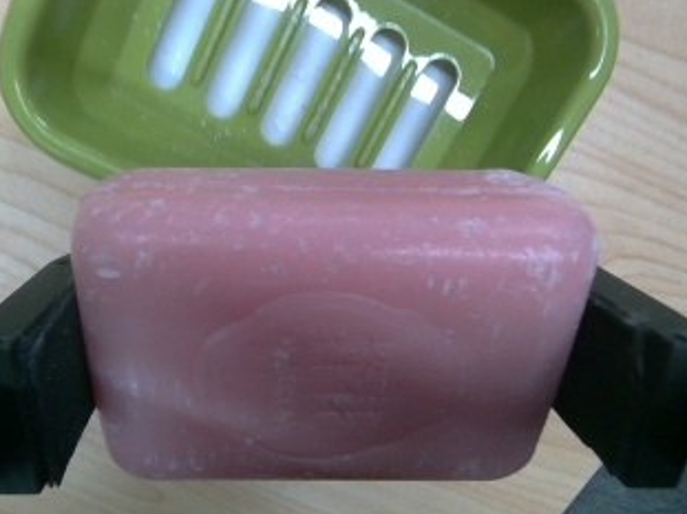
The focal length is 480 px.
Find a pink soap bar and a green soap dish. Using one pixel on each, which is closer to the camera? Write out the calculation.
Pink soap bar: at (330, 312), depth ≈ 6.7 cm
Green soap dish: at (157, 78), depth ≈ 13.6 cm
Comparison: 6.7 < 13.6
Closer to the camera: pink soap bar
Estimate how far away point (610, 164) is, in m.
0.15
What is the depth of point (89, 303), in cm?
7.0
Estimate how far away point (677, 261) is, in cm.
16.5
